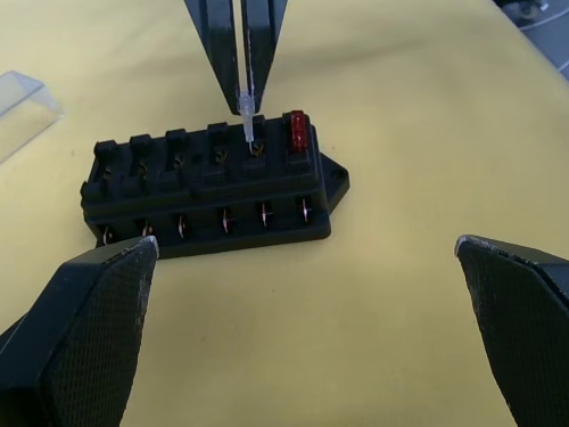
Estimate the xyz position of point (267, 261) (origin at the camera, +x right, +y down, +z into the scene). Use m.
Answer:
(-0.006, 0.017, 0.160)

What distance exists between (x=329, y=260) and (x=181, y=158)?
0.07 metres

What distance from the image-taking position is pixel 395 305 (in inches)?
5.53

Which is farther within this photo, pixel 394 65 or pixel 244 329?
pixel 394 65

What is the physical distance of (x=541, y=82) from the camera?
0.665ft

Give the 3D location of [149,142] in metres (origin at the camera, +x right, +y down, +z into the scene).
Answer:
(-0.053, -0.028, 0.173)

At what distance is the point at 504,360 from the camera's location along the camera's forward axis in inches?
3.41

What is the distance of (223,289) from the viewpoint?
154mm

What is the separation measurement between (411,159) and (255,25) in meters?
0.08

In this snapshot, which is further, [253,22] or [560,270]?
[253,22]

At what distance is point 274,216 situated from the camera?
16.3 cm

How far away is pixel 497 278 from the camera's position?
0.09m

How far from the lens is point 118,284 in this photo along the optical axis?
0.08 metres

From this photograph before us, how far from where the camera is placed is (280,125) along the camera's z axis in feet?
0.55

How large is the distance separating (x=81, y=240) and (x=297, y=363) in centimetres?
10.5

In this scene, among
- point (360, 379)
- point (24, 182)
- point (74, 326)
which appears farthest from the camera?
point (24, 182)

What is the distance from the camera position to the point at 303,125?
0.16 metres

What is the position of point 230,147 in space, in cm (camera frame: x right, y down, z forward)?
(-2.0, -2.5, 16.6)

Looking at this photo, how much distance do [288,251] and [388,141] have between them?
0.07m

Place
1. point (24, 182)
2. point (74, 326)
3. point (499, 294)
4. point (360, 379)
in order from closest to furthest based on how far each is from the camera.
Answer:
point (74, 326)
point (499, 294)
point (360, 379)
point (24, 182)

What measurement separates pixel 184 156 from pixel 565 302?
0.13 meters

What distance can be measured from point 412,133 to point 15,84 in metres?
0.23

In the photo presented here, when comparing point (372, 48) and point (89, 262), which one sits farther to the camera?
point (372, 48)
